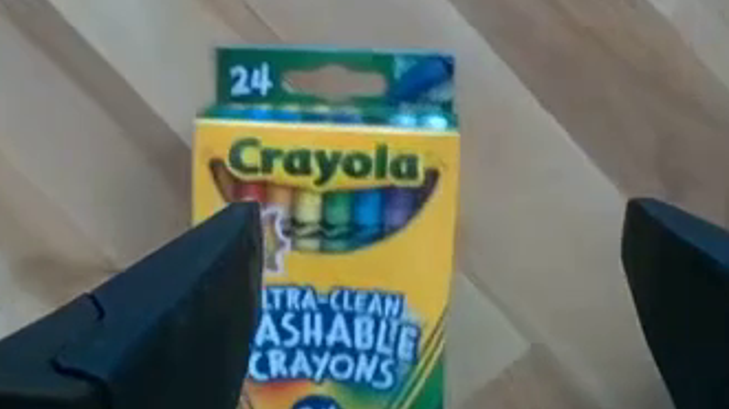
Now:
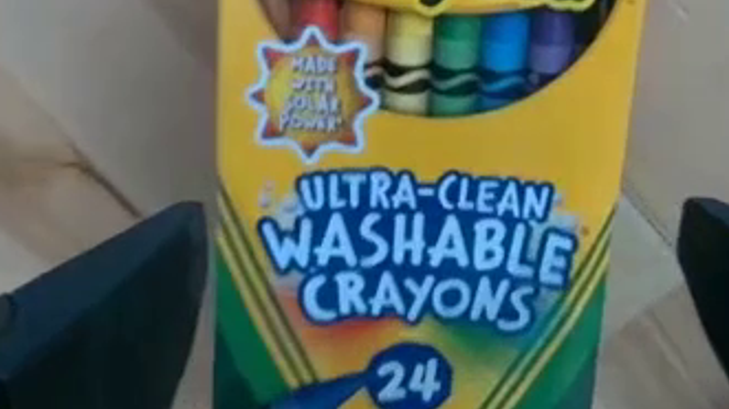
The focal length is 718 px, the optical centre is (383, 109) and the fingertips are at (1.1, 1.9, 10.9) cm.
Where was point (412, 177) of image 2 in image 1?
[313, 290]
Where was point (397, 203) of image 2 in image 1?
[304, 306]
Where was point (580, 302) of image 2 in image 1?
[425, 371]
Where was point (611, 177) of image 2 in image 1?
[441, 290]
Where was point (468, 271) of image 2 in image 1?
[351, 350]
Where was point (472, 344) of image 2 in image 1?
[357, 397]
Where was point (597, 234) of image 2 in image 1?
[434, 327]
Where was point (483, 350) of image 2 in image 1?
[364, 401]
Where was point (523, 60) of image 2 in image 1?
[379, 218]
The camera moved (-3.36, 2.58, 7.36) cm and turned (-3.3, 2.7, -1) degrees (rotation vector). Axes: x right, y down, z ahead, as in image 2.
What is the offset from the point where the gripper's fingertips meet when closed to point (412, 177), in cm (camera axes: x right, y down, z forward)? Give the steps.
Match in image 1: (313, 290)
Lens distortion: small
Without the rotation = (313, 290) rotated by (3.3, -2.7, 1) degrees = (277, 246)
Parallax in x = 277 − 412 = -135 px
Pixels from centre = 277 − 383 = -106 px
Depth = (focal length × move right − pixels from centre × move ahead) ÷ parallax = (718 × (-3.36) − (-106) × 7.36) ÷ (-135) = (-2412.48 − (-780.16)) ÷ (-135) = -1632.32 ÷ (-135) = 12.1 cm
Right of the camera = (x − centre x) × depth ÷ focal length = (412 − 383) × 12.1 ÷ 718 = 0.5 cm
Down from the camera = (y − centre y) × depth ÷ focal length = (177 − 109) × 12.1 ÷ 718 = 1.1 cm
Offset = (right, down, depth) − fingertips = (0.5, 1.1, 12.1) − (1.1, 1.9, 10.9) = (-0.6, -0.8, 1.2) cm
If I closed now, would that point be between the fingertips? maybe
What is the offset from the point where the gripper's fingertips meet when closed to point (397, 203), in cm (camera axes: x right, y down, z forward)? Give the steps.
Match in image 1: (304, 306)
Lens distortion: small
Without the rotation = (304, 306) rotated by (3.3, -2.7, 1) degrees = (268, 262)
Parallax in x = 268 − 397 = -129 px
Pixels from centre = 268 − 383 = -115 px
Depth = (focal length × move right − pixels from centre × move ahead) ÷ parallax = (718 × (-3.36) − (-115) × 7.36) ÷ (-129) = (-2412.48 − (-846.4)) ÷ (-129) = -1566.08 ÷ (-129) = 12.1 cm
Right of the camera = (x − centre x) × depth ÷ focal length = (397 − 383) × 12.1 ÷ 718 = 0.2 cm
Down from the camera = (y − centre y) × depth ÷ focal length = (203 − 109) × 12.1 ÷ 718 = 1.6 cm
Offset = (right, down, depth) − fingertips = (0.2, 1.6, 12.1) − (1.1, 1.9, 10.9) = (-0.9, -0.3, 1.2) cm
If I closed now, would that point be between the fingertips? maybe
